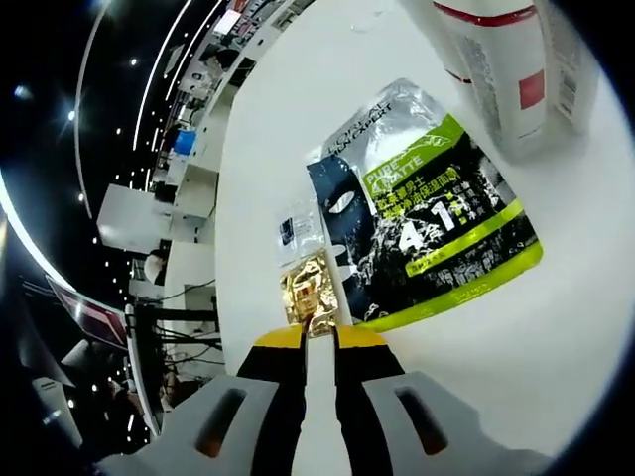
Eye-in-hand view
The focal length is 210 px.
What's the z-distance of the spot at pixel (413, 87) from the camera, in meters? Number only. 0.120
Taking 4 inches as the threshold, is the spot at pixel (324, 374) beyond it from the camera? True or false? True
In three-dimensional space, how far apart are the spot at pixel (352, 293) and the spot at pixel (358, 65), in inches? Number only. 8.8
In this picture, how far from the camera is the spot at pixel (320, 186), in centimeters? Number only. 17.6
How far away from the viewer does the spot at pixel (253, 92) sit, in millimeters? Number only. 456
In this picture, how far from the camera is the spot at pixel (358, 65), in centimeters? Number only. 16.9
